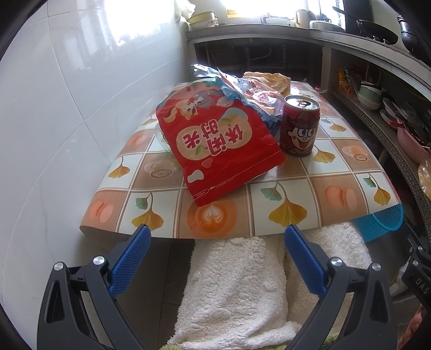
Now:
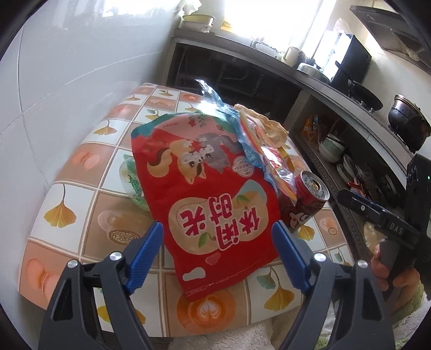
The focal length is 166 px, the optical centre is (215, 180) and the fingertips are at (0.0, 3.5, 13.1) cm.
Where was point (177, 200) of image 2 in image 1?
[181, 130]
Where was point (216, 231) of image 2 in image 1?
[207, 143]
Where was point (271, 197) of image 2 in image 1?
[252, 115]
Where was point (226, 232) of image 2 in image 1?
[215, 142]
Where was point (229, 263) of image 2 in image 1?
[222, 167]
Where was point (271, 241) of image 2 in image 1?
[259, 149]
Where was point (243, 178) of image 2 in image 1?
[224, 108]
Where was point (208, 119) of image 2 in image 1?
[199, 84]
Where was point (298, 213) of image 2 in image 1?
[293, 129]
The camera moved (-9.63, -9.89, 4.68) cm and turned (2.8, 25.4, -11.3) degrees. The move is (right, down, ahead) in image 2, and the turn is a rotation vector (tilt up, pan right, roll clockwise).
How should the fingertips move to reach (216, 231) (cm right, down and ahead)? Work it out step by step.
Same point in image 1: (207, 143)
Lens distortion: small
With the camera's turn undone = (207, 143) rotated by (-2.8, -25.4, 11.3) degrees = (135, 139)
Parallax in y = 139 - 231 = -92 px
Pixels from centre = 139 - 180 = -41 px
Depth = (focal length * move down - pixels from centre * move ahead) / parallax = (166 * (-9.89) - (-41) * 4.68) / (-92) = (-1641.74 - (-191.88)) / (-92) = -1449.86 / (-92) = 15.8 cm
Right of the camera = (x - centre x) * depth / focal length = (216 - 215) * 15.8 / 166 = 0.1 cm
Down from the camera = (y - centre y) * depth / focal length = (231 - 180) * 15.8 / 166 = 4.9 cm
Offset = (right, down, depth) - fingertips = (0.1, 4.9, 15.8) - (0.0, 3.5, 13.1) = (0.1, 1.4, 2.7) cm
Between the fingers? no
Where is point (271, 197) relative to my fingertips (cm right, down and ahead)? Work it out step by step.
Same point in image 1: (252, 115)
Lens distortion: small
With the camera's turn undone = (252, 115) rotated by (-2.8, -25.4, 11.3) degrees = (189, 126)
Parallax in x = 189 - 271 = -82 px
Pixels from centre = 189 - 215 = -26 px
Depth = (focal length * move right - pixels from centre * move ahead) / parallax = (166 * (-9.63) - (-26) * 4.68) / (-82) = (-1598.58 - (-121.68)) / (-82) = -1476.9 / (-82) = 18.0 cm
Right of the camera: about 6.4 cm
Down from the camera: about 1.9 cm
Offset = (right, down, depth) - fingertips = (6.4, 1.9, 18.0) - (0.0, 3.5, 13.1) = (6.4, -1.6, 4.9) cm
Between the fingers? no
